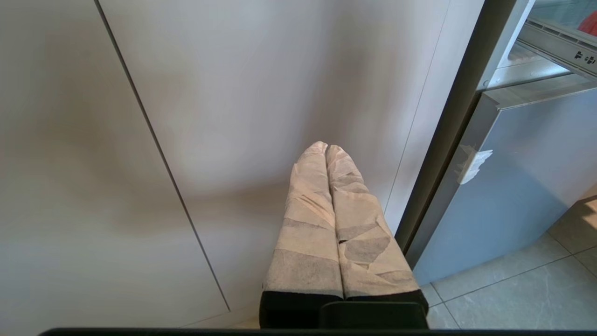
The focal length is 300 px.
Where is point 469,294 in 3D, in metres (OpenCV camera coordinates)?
(0.622, 0.444, 1.081)

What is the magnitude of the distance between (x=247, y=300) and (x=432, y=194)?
1.993 ft

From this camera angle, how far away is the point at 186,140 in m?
0.454

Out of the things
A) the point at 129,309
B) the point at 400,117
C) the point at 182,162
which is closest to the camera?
the point at 182,162

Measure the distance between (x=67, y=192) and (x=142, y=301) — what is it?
38.6cm

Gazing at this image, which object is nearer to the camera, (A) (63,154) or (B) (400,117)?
(A) (63,154)

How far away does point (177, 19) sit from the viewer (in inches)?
13.50

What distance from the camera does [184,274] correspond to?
0.699m

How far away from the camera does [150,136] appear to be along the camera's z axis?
0.431m

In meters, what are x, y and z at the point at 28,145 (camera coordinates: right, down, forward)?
(-0.336, -0.030, 0.385)

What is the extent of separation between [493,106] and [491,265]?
2.866ft

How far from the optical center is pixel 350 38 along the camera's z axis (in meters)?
0.430

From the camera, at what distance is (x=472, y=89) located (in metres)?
0.566

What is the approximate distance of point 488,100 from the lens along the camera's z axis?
54.7cm

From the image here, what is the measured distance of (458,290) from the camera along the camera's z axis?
1089 mm

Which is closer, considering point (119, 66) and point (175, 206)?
point (119, 66)

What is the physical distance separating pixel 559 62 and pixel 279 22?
465 mm

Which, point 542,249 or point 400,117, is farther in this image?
point 542,249

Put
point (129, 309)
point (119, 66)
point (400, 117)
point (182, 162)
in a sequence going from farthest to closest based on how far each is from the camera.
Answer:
point (129, 309) > point (400, 117) > point (182, 162) > point (119, 66)

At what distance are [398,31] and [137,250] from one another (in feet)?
1.951

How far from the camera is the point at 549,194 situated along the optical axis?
863 millimetres

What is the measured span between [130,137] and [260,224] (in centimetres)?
32.5

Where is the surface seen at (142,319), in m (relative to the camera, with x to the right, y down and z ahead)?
(-0.392, 0.383, 0.781)
